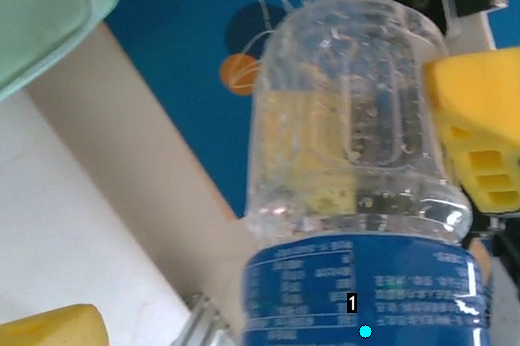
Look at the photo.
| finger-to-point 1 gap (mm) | 11 |
